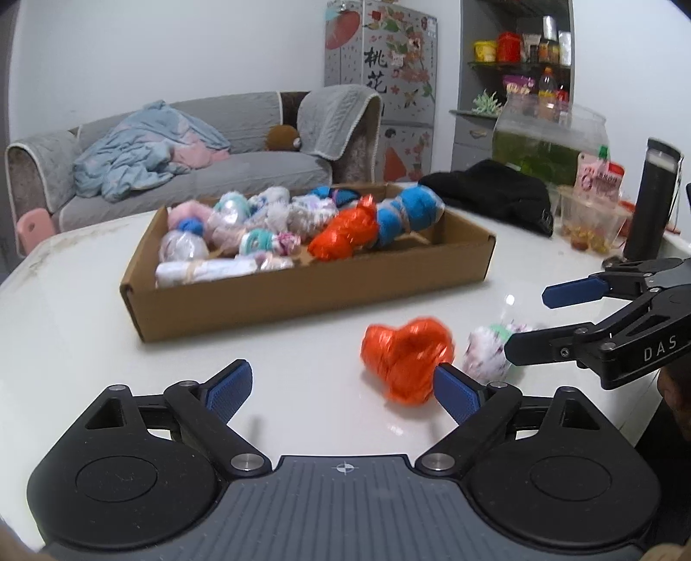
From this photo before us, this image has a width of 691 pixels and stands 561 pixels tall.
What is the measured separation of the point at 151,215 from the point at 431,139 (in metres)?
1.644

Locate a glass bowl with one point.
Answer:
(549, 138)

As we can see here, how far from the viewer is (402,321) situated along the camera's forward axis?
24.7 centimetres

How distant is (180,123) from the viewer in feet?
4.311

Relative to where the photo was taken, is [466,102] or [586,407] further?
[466,102]

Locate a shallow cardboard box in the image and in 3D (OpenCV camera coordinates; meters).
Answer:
(302, 302), at (-0.031, 0.007, 0.238)

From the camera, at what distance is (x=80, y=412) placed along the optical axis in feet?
0.479

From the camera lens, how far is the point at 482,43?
1.198 metres

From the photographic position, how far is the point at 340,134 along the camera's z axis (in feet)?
3.969

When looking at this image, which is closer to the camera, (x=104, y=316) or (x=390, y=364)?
(x=390, y=364)

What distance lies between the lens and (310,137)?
141.0 cm

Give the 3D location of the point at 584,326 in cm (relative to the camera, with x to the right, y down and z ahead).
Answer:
(11.4, 1.6, 12.3)

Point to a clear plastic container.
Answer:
(592, 219)

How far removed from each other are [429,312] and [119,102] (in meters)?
1.945

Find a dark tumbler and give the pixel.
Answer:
(651,203)

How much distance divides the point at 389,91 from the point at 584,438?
174.8 cm

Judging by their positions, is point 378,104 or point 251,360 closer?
point 251,360

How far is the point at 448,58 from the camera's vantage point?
1370 millimetres

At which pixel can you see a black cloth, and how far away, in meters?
(496, 194), 0.477 meters

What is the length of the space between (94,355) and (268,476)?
228mm

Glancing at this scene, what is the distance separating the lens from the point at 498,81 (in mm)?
1289

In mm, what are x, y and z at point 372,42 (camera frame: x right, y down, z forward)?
(140, -1249, 1247)
